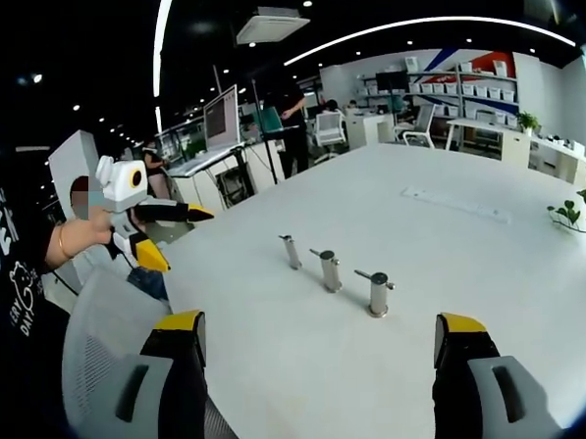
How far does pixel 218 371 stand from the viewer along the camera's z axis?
0.662 feet

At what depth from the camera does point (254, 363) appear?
0.686ft

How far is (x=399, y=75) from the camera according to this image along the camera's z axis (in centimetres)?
278.9

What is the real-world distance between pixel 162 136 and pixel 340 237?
5.596m

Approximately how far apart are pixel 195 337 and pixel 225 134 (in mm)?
864

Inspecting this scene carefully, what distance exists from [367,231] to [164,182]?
12.051 feet

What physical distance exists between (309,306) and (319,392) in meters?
0.127

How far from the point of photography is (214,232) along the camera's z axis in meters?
0.548

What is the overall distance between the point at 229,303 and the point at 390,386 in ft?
0.866

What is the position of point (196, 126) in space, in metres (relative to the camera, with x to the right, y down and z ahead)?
(-2.516, -2.374, 4.574)

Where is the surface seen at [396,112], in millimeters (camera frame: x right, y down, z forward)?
(1969, -2137, 3326)

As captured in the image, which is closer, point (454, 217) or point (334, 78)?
point (454, 217)

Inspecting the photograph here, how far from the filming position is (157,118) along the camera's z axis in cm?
400.7

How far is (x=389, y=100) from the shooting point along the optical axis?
3346 mm

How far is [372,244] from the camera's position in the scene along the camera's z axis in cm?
35.2

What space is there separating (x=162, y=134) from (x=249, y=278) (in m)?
5.578

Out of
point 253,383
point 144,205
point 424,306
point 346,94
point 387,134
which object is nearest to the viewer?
point 253,383

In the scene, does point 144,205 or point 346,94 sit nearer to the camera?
point 144,205

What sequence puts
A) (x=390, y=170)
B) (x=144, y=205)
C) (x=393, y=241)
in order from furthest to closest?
1. (x=390, y=170)
2. (x=393, y=241)
3. (x=144, y=205)

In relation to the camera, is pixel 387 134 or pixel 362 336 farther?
pixel 387 134

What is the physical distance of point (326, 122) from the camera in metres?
3.163

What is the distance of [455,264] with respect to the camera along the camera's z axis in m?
0.250

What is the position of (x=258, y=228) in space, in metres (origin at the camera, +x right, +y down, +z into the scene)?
(-0.084, 0.023, 0.506)
